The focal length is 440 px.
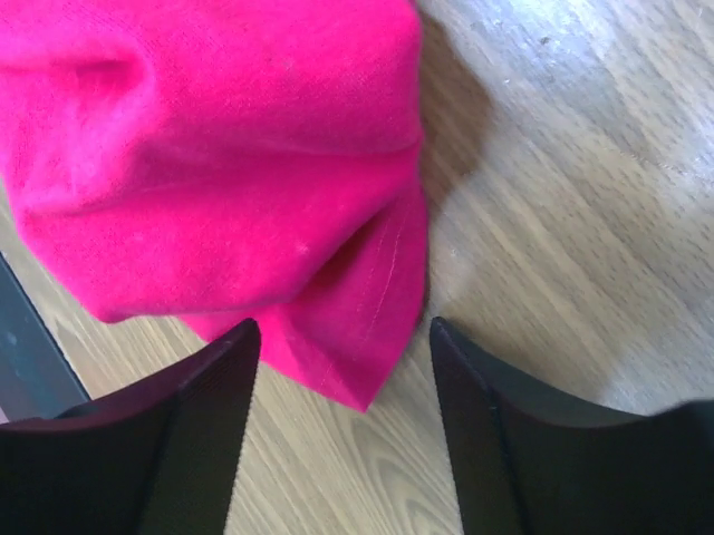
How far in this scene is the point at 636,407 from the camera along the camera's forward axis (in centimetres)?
12.8

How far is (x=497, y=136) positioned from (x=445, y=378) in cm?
7.2

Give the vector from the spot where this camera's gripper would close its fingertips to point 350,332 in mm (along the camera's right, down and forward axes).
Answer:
(3, 2, 3)

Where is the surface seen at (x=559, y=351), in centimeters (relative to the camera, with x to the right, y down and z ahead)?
(6.1, 2.5, 13.4)

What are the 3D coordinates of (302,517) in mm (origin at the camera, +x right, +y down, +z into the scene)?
(-28, 122, 214)

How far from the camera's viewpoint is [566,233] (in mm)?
125

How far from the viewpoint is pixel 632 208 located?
0.116 meters

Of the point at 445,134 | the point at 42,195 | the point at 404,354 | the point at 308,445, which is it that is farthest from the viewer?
the point at 308,445

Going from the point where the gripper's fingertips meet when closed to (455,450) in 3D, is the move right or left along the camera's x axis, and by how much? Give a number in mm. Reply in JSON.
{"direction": "right", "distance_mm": 31}

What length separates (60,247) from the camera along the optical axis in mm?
121

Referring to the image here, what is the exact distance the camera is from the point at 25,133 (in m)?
0.121

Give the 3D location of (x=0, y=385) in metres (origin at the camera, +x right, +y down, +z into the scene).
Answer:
(-0.288, 0.093, 0.347)

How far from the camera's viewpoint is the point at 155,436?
76mm

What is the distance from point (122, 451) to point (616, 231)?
0.409 ft

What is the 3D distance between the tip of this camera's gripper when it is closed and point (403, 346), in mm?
23

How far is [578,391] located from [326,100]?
0.114m

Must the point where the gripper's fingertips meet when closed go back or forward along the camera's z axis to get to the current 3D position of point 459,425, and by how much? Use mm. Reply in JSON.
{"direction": "back", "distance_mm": 39}

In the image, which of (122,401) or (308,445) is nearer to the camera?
(122,401)

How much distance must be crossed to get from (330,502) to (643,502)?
0.601 feet

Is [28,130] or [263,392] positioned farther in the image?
[263,392]

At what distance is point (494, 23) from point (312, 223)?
0.075m

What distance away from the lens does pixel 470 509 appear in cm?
10.0

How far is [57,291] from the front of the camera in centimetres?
27.0

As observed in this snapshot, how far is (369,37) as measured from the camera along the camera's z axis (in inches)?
3.23

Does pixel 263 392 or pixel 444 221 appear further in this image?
pixel 263 392

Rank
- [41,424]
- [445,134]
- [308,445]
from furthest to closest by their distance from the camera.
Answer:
[308,445] > [445,134] > [41,424]

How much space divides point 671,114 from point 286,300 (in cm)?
11.4
